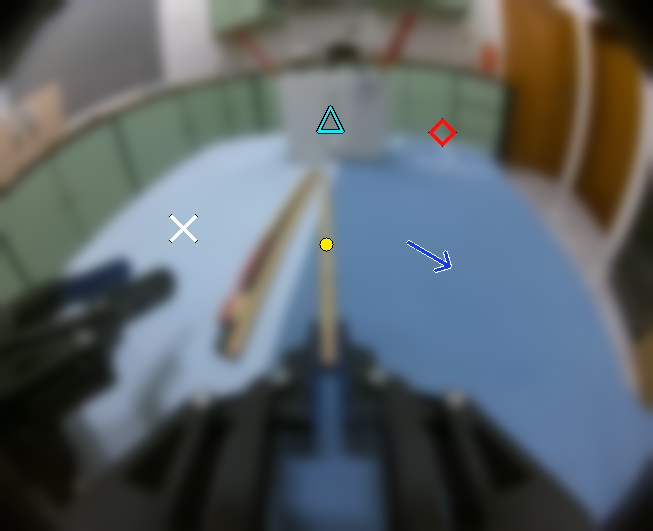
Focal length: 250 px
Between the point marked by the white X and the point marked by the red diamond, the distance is 193.0 centimeters.
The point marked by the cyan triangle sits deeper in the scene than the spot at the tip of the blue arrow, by 14.1 centimeters.
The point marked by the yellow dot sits 17.4 centimeters from the camera.
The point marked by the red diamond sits 154.6 centimeters from the camera.
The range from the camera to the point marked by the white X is 22.1 centimeters.
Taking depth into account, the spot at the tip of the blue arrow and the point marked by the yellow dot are 8.8 centimeters apart.
